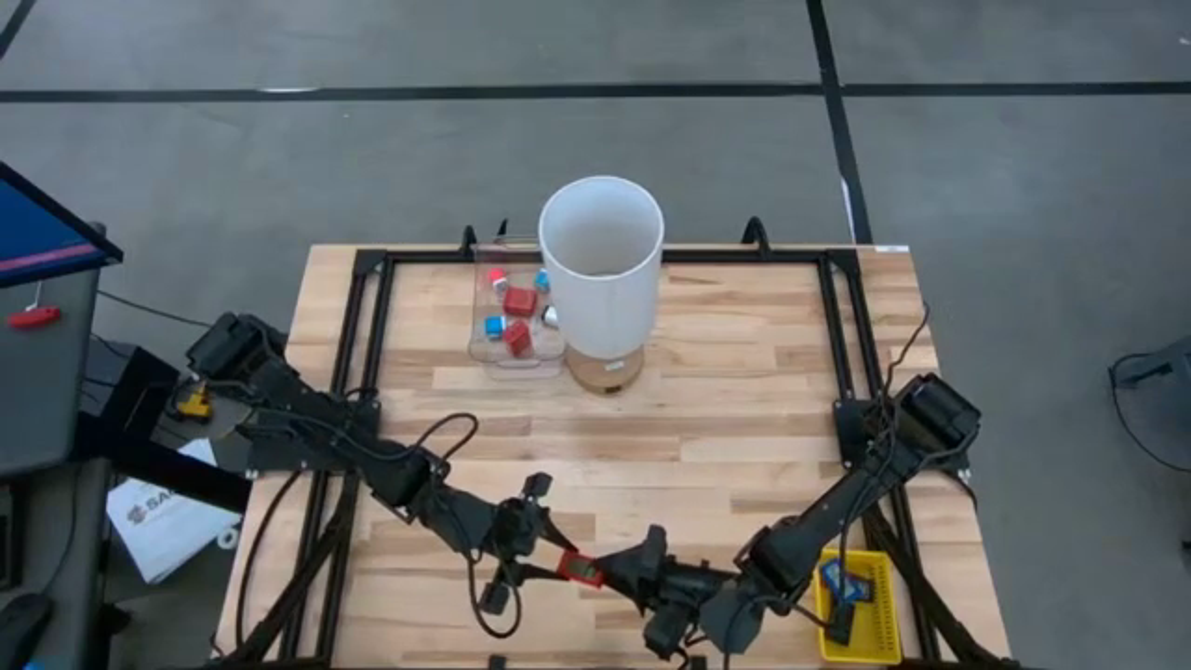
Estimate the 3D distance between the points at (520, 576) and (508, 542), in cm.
7.4
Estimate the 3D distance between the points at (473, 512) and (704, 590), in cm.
28.7
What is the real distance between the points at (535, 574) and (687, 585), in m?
0.189
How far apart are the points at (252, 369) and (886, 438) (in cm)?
73.1
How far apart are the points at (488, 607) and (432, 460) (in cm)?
18.3
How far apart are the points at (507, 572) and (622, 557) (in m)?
0.143
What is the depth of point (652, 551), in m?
0.673
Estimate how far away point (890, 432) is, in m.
0.636
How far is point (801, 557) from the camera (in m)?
0.673
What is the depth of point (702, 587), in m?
0.700
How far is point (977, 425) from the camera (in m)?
0.646
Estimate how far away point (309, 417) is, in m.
0.663
